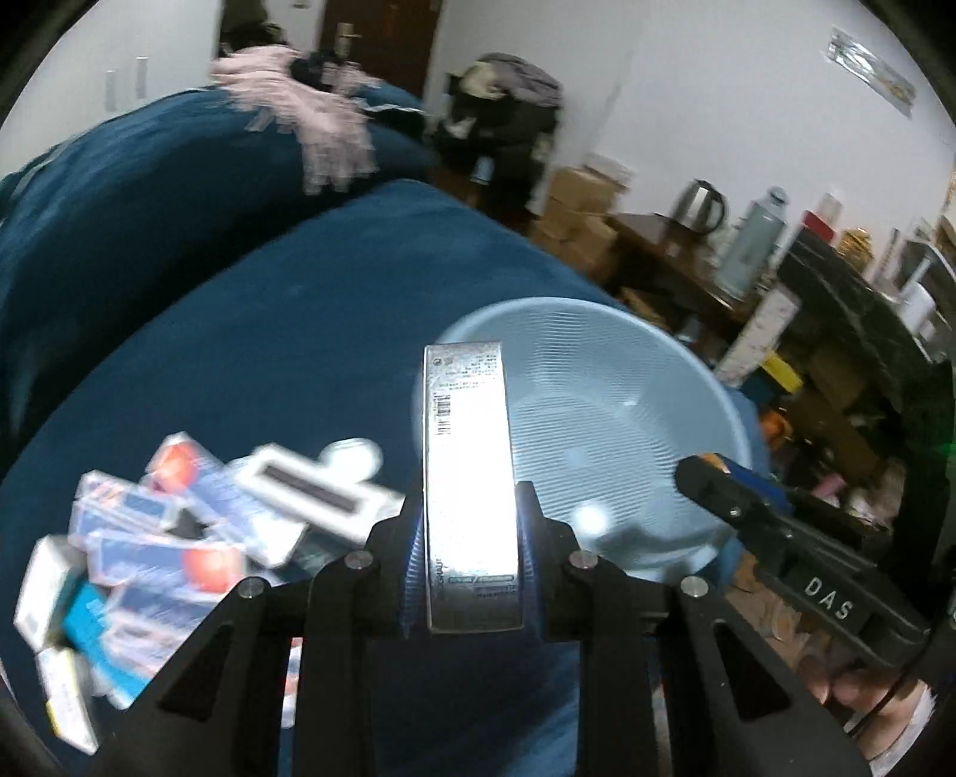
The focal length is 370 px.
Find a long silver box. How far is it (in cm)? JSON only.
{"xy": [469, 455], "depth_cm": 11.4}
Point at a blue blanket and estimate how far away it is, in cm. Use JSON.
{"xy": [269, 311], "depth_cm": 40.3}
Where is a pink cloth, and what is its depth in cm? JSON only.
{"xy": [311, 114], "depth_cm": 44.4}
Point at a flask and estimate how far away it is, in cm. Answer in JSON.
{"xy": [753, 239], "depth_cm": 73.6}
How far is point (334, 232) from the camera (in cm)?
54.1
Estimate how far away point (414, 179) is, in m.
0.777
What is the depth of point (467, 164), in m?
1.438
